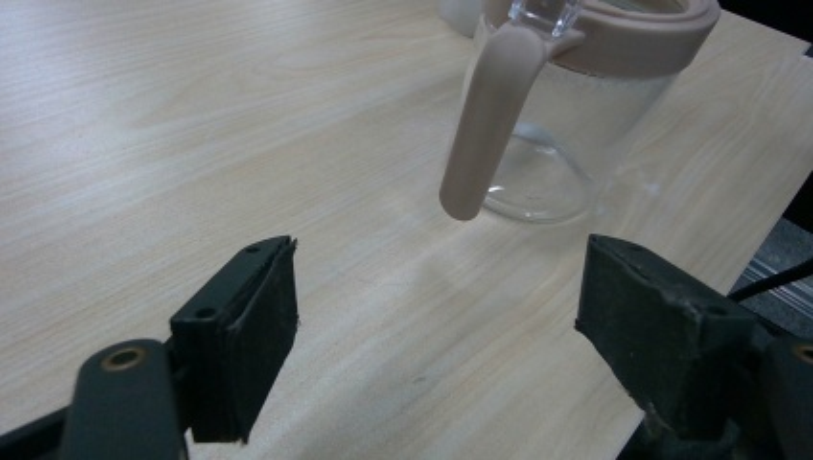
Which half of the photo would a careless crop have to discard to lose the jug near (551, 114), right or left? right
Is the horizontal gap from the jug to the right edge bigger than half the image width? no
